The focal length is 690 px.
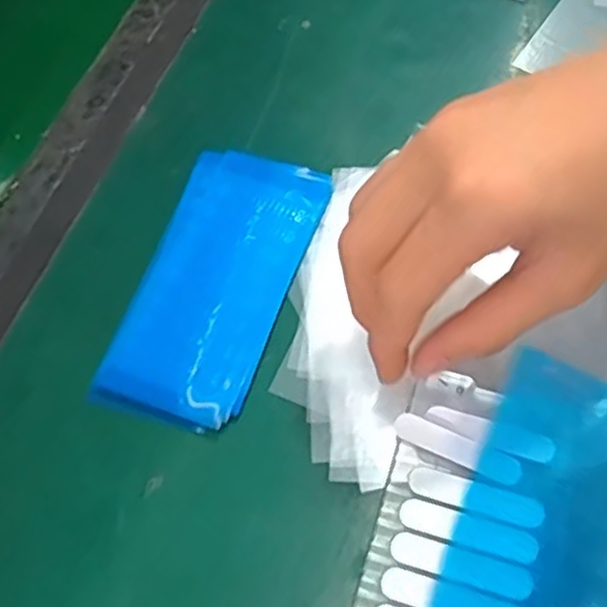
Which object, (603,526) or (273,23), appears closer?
(603,526)

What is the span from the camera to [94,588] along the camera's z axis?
0.286 metres

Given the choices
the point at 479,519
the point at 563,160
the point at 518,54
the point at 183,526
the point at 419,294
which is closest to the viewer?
the point at 563,160

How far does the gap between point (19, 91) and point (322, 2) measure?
0.175 metres

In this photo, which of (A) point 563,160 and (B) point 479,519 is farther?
(B) point 479,519

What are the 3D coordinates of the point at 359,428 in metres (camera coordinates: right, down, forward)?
(0.024, 0.050, 0.290)

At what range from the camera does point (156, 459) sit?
0.298m

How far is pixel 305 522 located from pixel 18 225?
0.195 m

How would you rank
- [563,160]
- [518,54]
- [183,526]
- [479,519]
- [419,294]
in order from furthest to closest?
[518,54] → [183,526] → [479,519] → [419,294] → [563,160]

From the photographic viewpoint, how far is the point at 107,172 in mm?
359

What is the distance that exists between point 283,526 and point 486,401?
0.091m

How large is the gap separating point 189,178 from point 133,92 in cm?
6.7

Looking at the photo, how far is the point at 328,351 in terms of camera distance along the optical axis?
304 mm

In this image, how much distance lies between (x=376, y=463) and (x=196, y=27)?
10.13 inches

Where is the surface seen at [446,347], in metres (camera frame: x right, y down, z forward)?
(0.051, 0.015, 0.241)

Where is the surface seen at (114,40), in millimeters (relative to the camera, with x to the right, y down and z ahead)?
(-105, -149, 391)

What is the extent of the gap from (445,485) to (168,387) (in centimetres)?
11.9

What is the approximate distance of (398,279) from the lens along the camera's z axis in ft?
0.713

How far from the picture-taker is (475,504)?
262 millimetres

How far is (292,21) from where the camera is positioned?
0.378 metres

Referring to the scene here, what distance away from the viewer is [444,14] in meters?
0.370

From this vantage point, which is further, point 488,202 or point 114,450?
point 114,450

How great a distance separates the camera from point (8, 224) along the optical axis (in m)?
0.350
